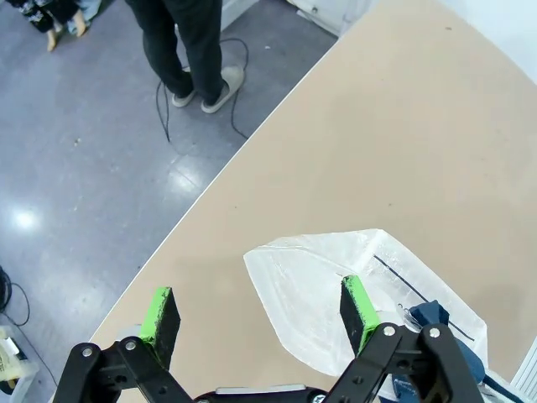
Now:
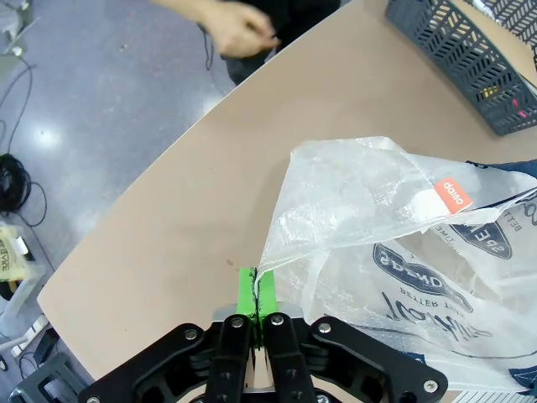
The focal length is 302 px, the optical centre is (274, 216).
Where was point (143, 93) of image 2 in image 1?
[104, 190]
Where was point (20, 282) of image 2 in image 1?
[17, 380]
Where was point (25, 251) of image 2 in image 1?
[16, 351]
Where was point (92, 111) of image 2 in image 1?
[58, 211]
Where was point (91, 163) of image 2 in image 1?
[64, 264]
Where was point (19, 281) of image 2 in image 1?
[17, 379]
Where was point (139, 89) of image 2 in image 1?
[99, 186]
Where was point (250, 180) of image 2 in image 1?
[182, 354]
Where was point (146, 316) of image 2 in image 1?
out of view
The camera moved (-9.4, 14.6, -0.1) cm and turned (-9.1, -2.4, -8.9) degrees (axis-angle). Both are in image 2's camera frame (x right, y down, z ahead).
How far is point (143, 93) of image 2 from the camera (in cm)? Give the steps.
In image 1: (104, 190)
Lens distortion: too large to triangulate
Depth ≈ 134.5 cm
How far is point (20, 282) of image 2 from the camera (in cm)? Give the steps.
In image 1: (17, 380)
Lens distortion: too large to triangulate
Depth ≈ 127.3 cm
